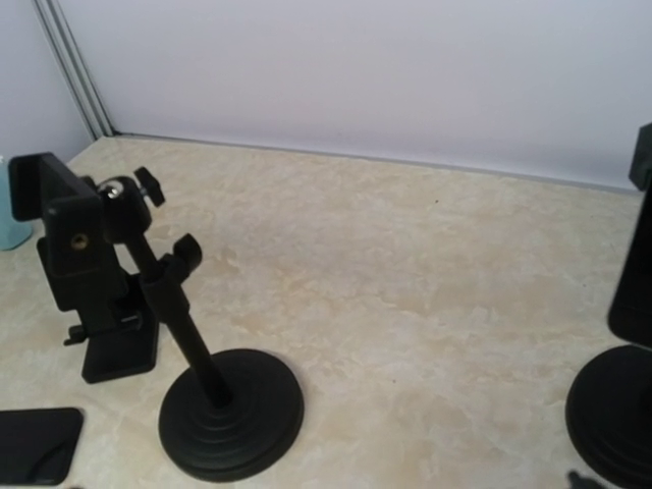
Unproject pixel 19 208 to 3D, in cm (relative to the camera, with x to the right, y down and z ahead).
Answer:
(-15.5, -1.9, 24.5)

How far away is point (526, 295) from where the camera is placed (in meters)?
0.418

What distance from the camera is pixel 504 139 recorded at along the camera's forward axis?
562mm

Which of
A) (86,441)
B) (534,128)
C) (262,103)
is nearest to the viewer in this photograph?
(86,441)

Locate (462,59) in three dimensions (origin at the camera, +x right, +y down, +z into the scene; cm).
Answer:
(15.0, -19.8, 52.7)

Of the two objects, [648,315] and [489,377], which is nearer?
[648,315]

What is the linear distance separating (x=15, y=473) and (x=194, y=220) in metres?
0.334

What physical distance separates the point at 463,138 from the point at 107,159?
54.6 cm

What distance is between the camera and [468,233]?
19.37 inches

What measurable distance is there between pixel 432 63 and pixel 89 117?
63.8 centimetres

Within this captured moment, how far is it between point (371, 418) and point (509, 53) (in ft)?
1.249

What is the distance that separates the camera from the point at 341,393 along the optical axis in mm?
382

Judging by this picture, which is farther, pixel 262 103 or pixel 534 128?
pixel 262 103

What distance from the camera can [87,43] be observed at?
31.34 inches

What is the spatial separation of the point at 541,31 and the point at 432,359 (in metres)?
0.333

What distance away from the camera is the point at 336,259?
1.645ft

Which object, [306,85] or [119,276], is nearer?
[119,276]

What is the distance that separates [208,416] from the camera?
36.3 cm

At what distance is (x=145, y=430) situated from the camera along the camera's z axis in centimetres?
38.5

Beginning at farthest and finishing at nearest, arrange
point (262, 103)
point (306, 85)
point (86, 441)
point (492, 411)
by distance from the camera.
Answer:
point (262, 103) > point (306, 85) > point (86, 441) > point (492, 411)

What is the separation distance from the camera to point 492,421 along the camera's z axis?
1.110 ft

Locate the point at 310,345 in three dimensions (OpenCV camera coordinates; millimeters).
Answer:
(-9, 83, 424)

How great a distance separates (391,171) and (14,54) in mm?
635
